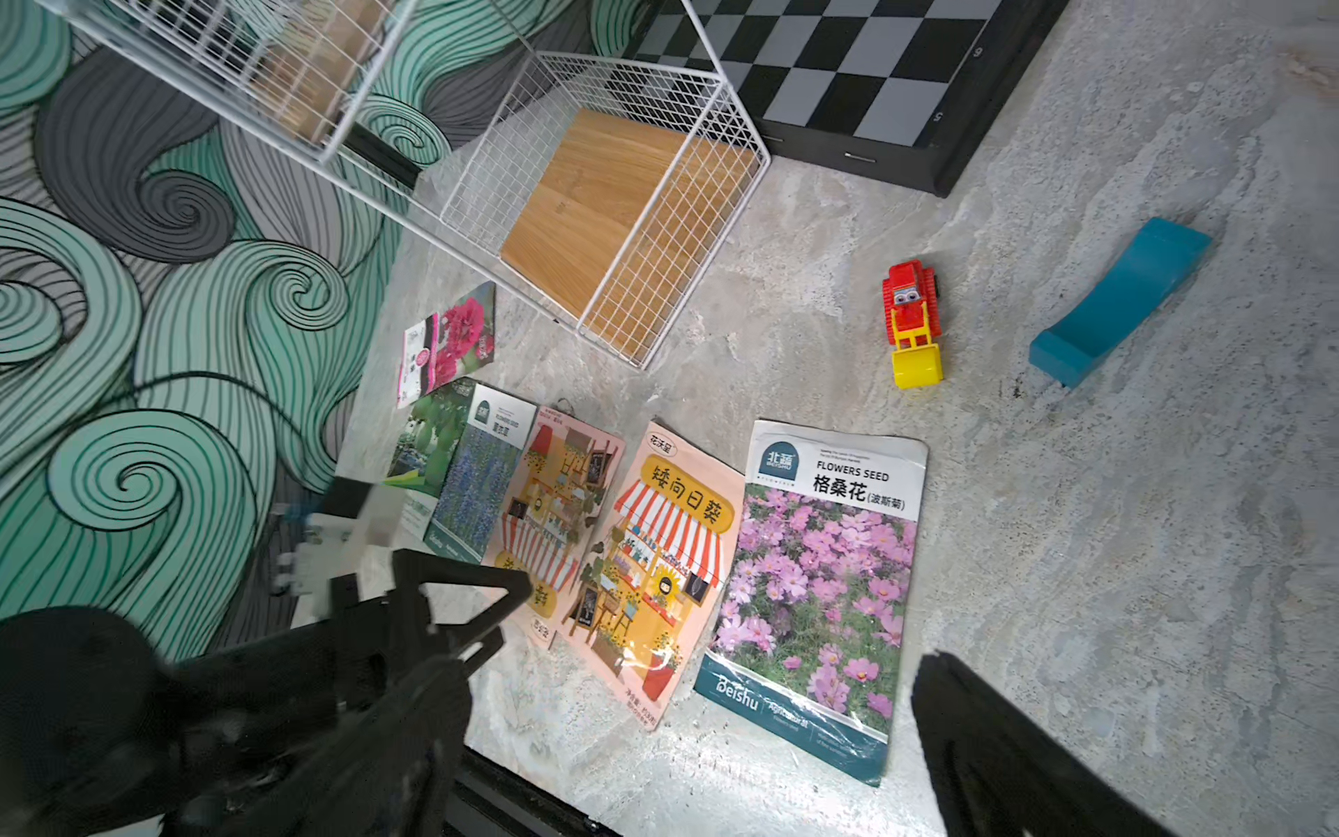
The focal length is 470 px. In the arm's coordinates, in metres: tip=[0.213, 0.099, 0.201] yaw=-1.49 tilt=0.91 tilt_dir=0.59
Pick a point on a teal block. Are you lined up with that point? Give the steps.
Teal block: pixel (1164, 251)
Going straight down, the gripper lands at: (874, 612)
Error right in the image ≈ 0.148 m
Error up in the image ≈ 0.157 m
Image right, in the arm's axes = (cos(yaw), sin(yaw)) = (cos(-1.49), sin(-1.49)) = (0.081, -0.997)
Image up, in the arm's axes = (-sin(yaw), cos(yaw)) = (0.997, 0.081)
Move = error right × image right + error up × image up = 0.148 × (0.081, -0.997) + 0.157 × (0.997, 0.081) = (0.169, -0.135) m
New position = tip + move = (0.213, 0.099) + (0.169, -0.135) = (0.382, -0.036) m
Length of the move = √(0.169² + (-0.135)²) = 0.216 m
Lined up (within 0.02 m)? 0.216 ≥ 0.02, so no
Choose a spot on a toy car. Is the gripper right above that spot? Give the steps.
Toy car: pixel (909, 286)
Going straight down, the gripper lands at: (874, 612)
Error right in the image ≈ 0.042 m
Error up in the image ≈ 0.167 m
Image right, in the arm's axes = (cos(yaw), sin(yaw)) = (cos(-1.49), sin(-1.49)) = (0.081, -0.997)
Image up, in the arm's axes = (-sin(yaw), cos(yaw)) = (0.997, 0.081)
Move = error right × image right + error up × image up = 0.042 × (0.081, -0.997) + 0.167 × (0.997, 0.081) = (0.170, -0.028) m
New position = tip + move = (0.213, 0.099) + (0.170, -0.028) = (0.383, 0.071) m
Length of the move = √(0.170² + (-0.028)²) = 0.172 m
Lined up (within 0.02 m)? 0.172 ≥ 0.02, so no
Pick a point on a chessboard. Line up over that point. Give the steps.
Chessboard: pixel (853, 77)
Going straight down, the gripper lands at: (874, 612)
Error right in the image ≈ 0.026 m, after correcting for the viewing angle (in raw pixels, the point is left of the landing spot)
Error up in the image ≈ 0.321 m
Image right, in the arm's axes = (cos(yaw), sin(yaw)) = (cos(-1.49), sin(-1.49)) = (0.081, -0.997)
Image up, in the arm's axes = (-sin(yaw), cos(yaw)) = (0.997, 0.081)
Move = error right × image right + error up × image up = 0.026 × (0.081, -0.997) + 0.321 × (0.997, 0.081) = (0.322, 0.000) m
New position = tip + move = (0.213, 0.099) + (0.322, 0.000) = (0.535, 0.099) m
Length of the move = √(0.322² + 0.000²) = 0.322 m
Lined up before moving (within 0.02 m)? 0.322 ≥ 0.02, so no
